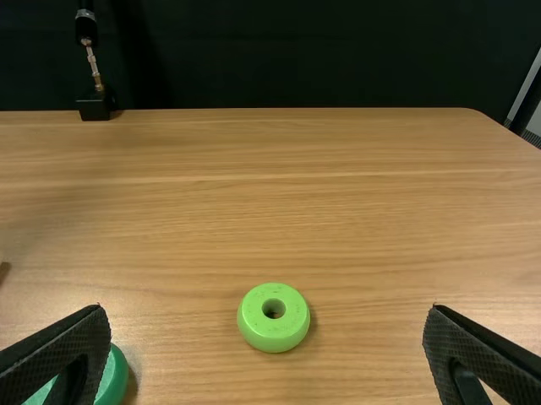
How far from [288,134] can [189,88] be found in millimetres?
305

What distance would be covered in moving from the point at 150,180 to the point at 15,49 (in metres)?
0.49

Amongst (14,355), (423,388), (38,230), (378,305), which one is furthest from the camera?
(38,230)

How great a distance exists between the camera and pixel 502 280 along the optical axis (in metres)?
0.29

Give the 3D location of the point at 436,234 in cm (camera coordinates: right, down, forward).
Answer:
(17.8, 3.2, 33.9)

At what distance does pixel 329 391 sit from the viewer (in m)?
0.21

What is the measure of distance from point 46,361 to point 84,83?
0.75 m

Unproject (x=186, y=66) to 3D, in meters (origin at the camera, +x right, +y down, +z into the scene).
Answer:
(-0.163, -0.286, 0.676)

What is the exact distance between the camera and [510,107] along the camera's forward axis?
30.78 inches

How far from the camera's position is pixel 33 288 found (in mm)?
273

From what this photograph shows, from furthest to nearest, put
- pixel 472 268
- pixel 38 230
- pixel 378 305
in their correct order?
pixel 38 230, pixel 472 268, pixel 378 305

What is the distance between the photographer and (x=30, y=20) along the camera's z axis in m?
0.61

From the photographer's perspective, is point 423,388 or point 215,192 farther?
point 215,192

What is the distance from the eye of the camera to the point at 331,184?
409mm

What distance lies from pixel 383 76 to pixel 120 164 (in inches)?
22.80

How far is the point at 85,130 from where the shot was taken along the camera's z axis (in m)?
0.51

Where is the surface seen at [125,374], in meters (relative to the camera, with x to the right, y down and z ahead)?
(-0.088, 0.108, 0.205)

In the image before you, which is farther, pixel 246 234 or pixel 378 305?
pixel 246 234

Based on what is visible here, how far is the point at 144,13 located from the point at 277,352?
0.65 m

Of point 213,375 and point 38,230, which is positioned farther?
point 38,230

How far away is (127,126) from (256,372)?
44.6 centimetres

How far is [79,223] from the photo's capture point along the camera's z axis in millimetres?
340

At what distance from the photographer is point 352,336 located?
24.6cm
